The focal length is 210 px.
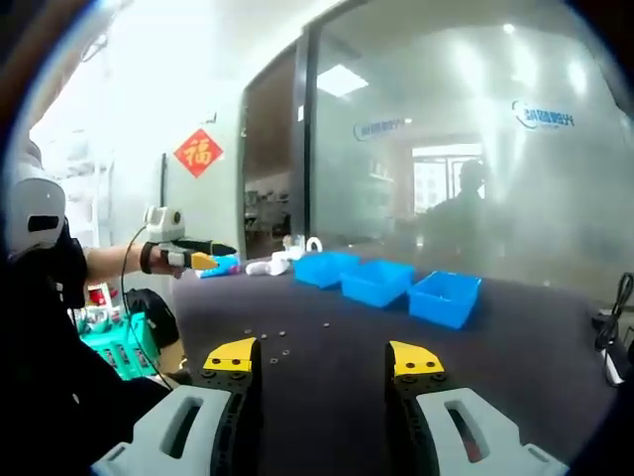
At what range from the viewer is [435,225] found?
2.055 feet

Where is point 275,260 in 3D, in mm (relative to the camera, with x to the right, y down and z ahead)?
(-155, 47, 620)

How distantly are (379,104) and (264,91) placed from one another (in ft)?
4.151

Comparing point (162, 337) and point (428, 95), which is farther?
point (162, 337)

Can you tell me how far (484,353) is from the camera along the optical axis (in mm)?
204

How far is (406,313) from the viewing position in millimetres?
357

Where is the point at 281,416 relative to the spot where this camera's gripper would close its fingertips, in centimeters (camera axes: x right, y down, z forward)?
(-5.7, 11.7, 2.8)

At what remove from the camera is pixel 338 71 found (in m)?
0.776

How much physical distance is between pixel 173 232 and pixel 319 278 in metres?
0.350

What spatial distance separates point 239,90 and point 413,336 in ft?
7.412

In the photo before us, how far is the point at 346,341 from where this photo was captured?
289 mm

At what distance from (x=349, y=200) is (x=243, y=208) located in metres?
1.224

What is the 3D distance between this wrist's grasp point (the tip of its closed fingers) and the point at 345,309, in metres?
0.272

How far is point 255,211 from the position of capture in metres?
1.707

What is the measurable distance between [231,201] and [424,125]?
1.619 meters

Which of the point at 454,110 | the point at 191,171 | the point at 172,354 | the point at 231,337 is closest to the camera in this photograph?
the point at 231,337

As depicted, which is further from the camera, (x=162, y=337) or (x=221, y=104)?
(x=221, y=104)

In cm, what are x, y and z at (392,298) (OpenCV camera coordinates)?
(13.7, 11.3, 41.5)

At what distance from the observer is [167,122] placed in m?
1.174

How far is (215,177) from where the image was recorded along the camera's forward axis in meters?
1.560

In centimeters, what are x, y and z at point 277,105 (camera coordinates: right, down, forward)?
(-36.3, -102.1, 126.8)

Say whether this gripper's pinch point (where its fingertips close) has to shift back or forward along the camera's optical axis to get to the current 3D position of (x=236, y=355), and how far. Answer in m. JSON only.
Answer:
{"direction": "back", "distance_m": 0.044}

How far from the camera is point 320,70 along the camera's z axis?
2.814 ft

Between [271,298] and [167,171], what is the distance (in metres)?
1.634

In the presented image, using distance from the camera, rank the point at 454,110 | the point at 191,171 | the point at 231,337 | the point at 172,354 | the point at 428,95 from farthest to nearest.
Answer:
the point at 191,171
the point at 172,354
the point at 428,95
the point at 454,110
the point at 231,337

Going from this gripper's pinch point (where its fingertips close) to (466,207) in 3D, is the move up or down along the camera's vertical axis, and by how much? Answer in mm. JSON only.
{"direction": "up", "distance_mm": 169}

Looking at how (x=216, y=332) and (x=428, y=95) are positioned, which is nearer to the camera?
(x=216, y=332)
